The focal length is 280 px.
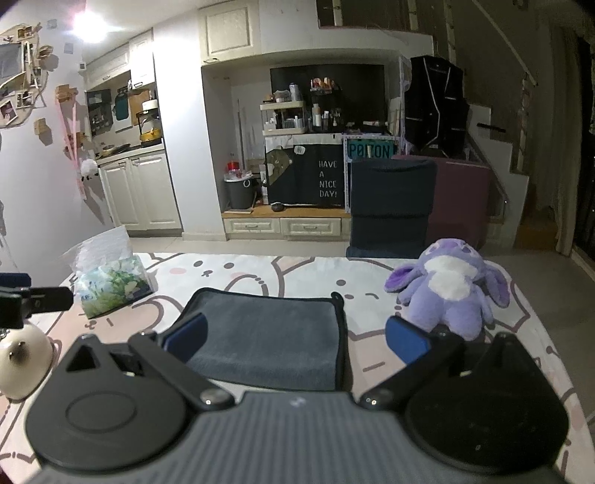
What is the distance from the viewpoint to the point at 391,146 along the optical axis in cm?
179.6

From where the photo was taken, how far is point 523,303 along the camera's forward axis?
42.0 centimetres

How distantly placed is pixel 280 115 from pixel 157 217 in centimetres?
148.9

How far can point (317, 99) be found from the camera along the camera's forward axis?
6.031 ft

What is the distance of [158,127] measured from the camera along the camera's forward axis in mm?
2086

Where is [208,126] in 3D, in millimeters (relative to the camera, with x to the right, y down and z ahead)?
(-684, -967, 1893)

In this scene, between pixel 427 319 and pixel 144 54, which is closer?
pixel 427 319

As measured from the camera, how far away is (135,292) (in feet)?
1.710

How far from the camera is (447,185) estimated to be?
157.3cm

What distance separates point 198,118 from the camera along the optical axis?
1843 millimetres

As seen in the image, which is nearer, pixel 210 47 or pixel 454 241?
pixel 454 241

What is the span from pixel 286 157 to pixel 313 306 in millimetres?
1750

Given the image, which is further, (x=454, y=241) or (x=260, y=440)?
(x=454, y=241)

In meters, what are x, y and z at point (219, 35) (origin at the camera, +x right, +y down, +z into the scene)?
(-0.557, -1.549, 1.469)

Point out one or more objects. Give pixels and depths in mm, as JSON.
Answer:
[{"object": "dark chair", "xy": [391, 208], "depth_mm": 1152}]

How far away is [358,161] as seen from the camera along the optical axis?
3.536 feet

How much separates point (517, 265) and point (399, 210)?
1.474 meters

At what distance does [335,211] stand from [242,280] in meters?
1.655
